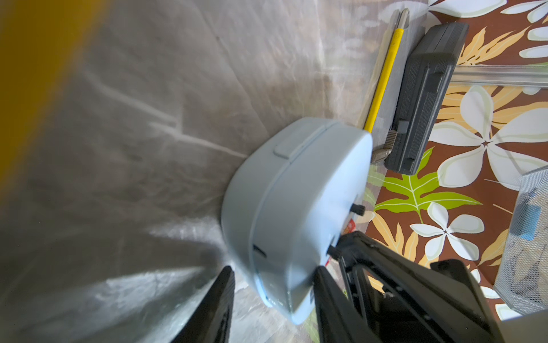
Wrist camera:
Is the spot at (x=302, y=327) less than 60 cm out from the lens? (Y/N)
Y.

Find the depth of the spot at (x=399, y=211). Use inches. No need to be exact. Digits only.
23

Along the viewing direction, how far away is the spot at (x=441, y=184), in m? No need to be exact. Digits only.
0.53

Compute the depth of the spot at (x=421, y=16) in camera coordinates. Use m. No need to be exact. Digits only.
0.31

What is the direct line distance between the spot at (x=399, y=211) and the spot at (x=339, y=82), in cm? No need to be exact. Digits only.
58

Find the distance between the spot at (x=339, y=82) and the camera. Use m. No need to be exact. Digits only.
0.14

